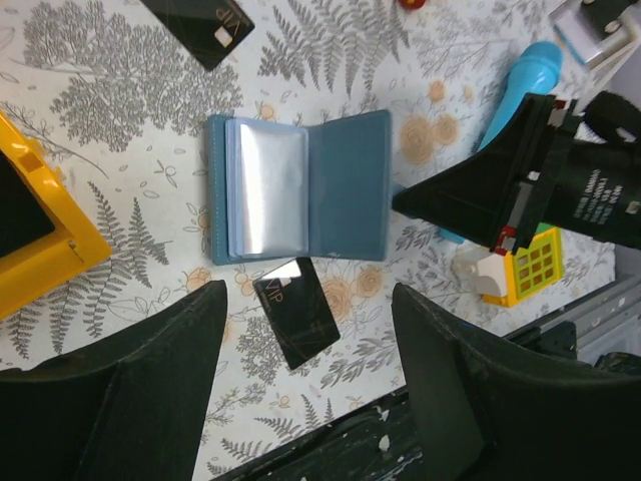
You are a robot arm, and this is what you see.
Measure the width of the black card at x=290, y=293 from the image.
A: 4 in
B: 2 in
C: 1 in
B: 2 in
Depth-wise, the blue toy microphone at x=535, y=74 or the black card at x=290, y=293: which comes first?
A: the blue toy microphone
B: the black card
B: the black card
